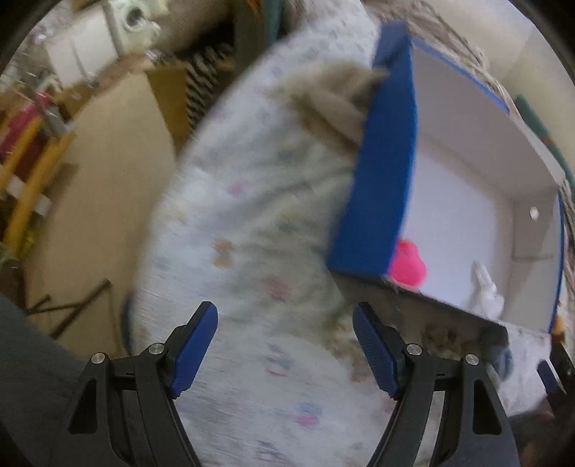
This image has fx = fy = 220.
What's the distance to the bedspread at 244,251 from the camera position?
A) 0.205 meters B) 0.053 meters C) 0.105 meters D) 0.402 meters
Answer:
A)
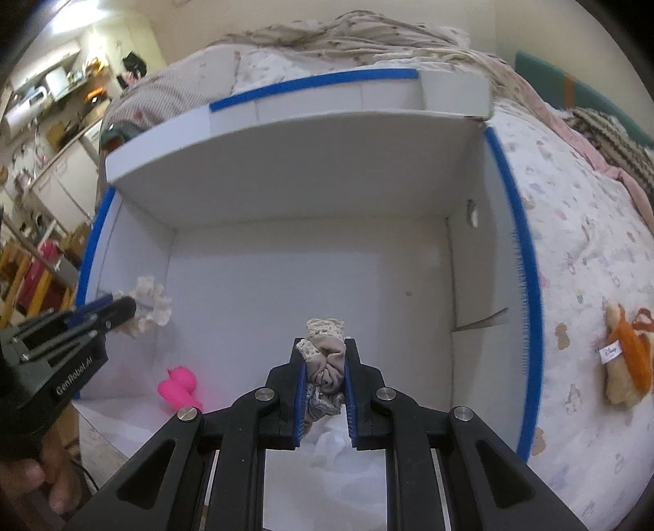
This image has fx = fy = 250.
What's the distance to the surface at 361,468 from the camera position?
A) 0.068 meters B) 0.146 meters C) 0.317 meters
Answer:
B)
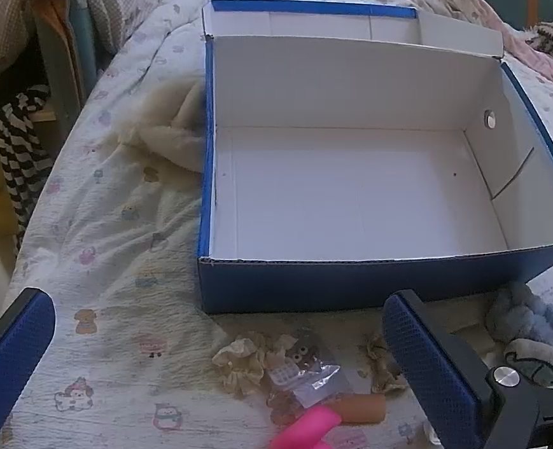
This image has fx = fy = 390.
What's the distance to the small packet at 302,383 from the camera position?
A) 0.288 meters B) 0.476 meters
Answer:
A)
